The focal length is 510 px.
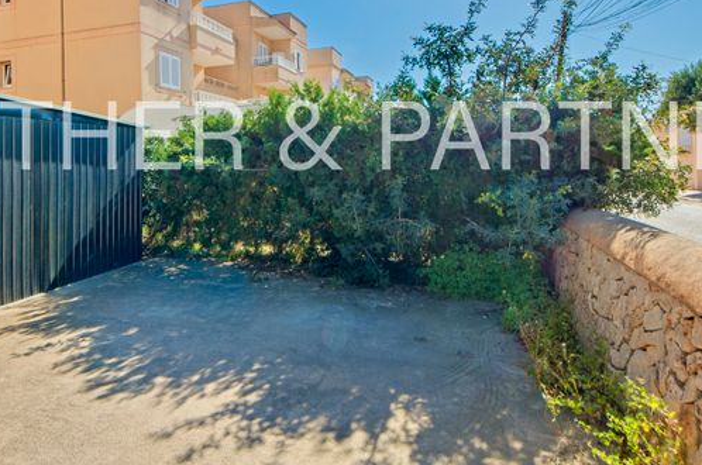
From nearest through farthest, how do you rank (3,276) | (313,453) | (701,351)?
(701,351), (313,453), (3,276)

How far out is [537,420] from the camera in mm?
4196

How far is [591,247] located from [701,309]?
2.71 metres

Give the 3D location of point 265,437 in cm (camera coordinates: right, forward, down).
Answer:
(-63, 377, 136)

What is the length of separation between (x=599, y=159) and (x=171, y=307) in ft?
19.1

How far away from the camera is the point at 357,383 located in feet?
15.4

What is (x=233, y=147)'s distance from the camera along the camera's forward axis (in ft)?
27.0

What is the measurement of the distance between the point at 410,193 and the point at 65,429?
5.25 metres

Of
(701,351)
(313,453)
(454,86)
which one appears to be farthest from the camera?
(454,86)

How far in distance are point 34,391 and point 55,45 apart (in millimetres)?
14988

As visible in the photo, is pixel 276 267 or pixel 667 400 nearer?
pixel 667 400

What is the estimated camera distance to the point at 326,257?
838 cm

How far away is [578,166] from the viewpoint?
6.89 meters

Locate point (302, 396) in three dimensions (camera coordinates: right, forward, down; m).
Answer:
(-0.44, 4.40, 1.27)

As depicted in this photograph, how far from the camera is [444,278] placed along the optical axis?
292 inches

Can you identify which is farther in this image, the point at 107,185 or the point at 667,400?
the point at 107,185

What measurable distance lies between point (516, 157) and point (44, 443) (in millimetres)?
6098

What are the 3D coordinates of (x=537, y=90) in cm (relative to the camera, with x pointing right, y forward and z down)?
(254, 712, -204)

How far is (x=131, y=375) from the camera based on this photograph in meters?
4.61

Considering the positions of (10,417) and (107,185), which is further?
(107,185)

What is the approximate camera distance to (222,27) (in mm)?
19054

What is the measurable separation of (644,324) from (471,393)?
1.41 m

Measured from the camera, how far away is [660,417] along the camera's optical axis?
341cm
